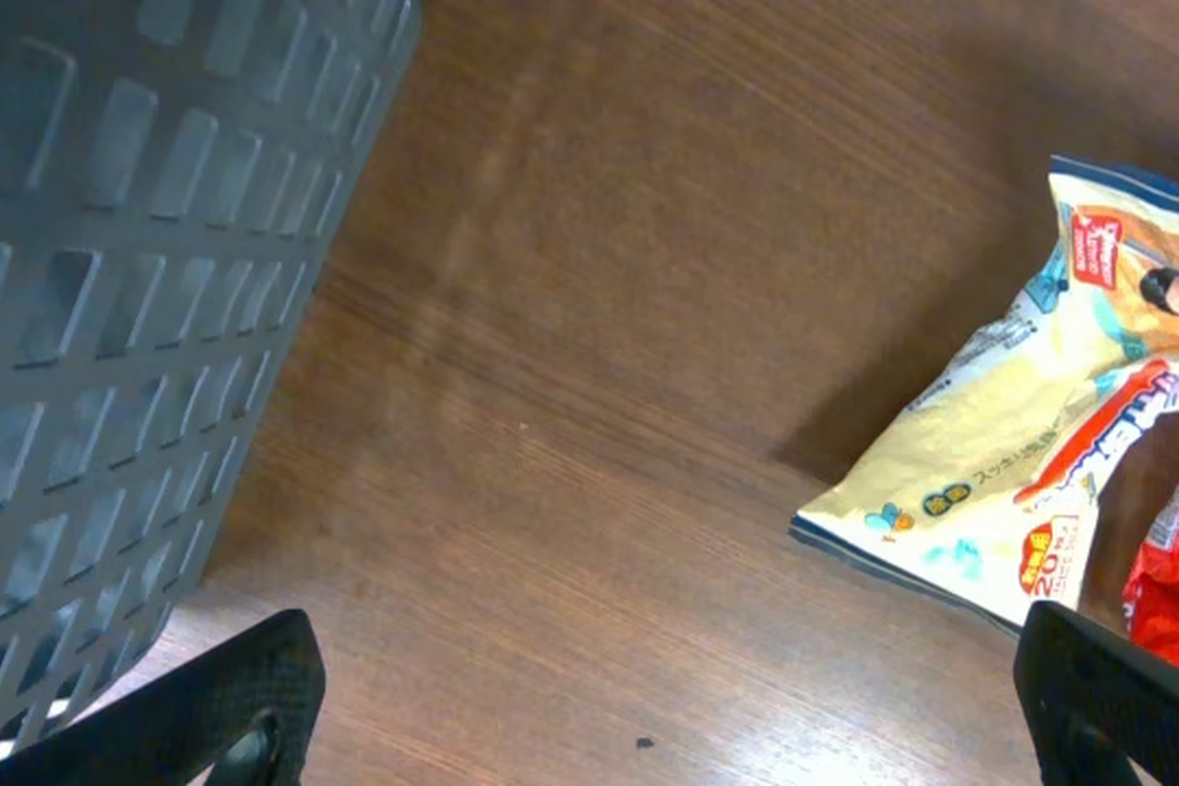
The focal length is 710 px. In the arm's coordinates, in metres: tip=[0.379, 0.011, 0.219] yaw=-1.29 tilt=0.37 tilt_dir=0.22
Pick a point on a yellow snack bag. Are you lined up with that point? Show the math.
Yellow snack bag: pixel (1175, 308)
Spot straight below the gripper: (658, 426)
Gap right in the picture ≈ 0.172 m
Gap up in the picture ≈ 0.052 m
Picture right, in the arm's axes = (cos(yaw), sin(yaw)) = (cos(-1.29), sin(-1.29)) = (0.277, -0.961)
Picture up, in the arm's axes = (-sin(yaw), cos(yaw)) = (0.961, 0.277)
Move = gap right × picture right + gap up × picture up = 0.172 × (0.277, -0.961) + 0.052 × (0.961, 0.277) = (0.098, -0.151) m
Goal = tip + move = (0.379, 0.011) + (0.098, -0.151) = (0.477, -0.140) m
Length of the move = √(0.098² + (-0.151)²) = 0.180 m
Lined up (within 0.02 m)? 0.180 ≥ 0.02, so no
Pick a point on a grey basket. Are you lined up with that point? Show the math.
Grey basket: pixel (180, 116)
Spot straight below the gripper: (658, 426)
Gap right in the picture ≈ -0.109 m
Gap up in the picture ≈ 0.090 m
Picture right, in the arm's axes = (cos(yaw), sin(yaw)) = (cos(-1.29), sin(-1.29)) = (0.277, -0.961)
Picture up, in the arm's axes = (-sin(yaw), cos(yaw)) = (0.961, 0.277)
Move = gap right × picture right + gap up × picture up = -0.109 × (0.277, -0.961) + 0.090 × (0.961, 0.277) = (0.056, 0.130) m
Goal = tip + move = (0.379, 0.011) + (0.056, 0.130) = (0.435, 0.141) m
Length of the move = √(0.056² + 0.130²) = 0.142 m
Lined up (within 0.02 m)? 0.142 ≥ 0.02, so no
